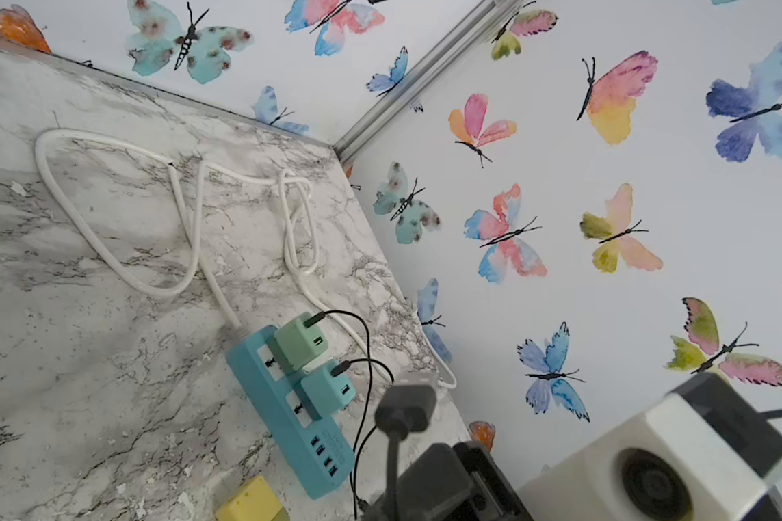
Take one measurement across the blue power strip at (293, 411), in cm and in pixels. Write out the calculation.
Actual span: about 15.8 cm
Edges: (248, 337), (338, 486)
Span in the image = sqrt((338 - 248)^2 + (486 - 337)^2) = 174 px
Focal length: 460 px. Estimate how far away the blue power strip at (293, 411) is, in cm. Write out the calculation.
Depth = focal length * actual span / span in the image = 460 * 15.8 / 174 = 41.8 cm
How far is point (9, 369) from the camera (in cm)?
30.5
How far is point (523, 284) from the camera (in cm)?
75.1
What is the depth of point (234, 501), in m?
0.357
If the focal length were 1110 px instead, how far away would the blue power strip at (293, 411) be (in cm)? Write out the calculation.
Depth = focal length * actual span / span in the image = 1110 * 15.8 / 174 = 100.8 cm
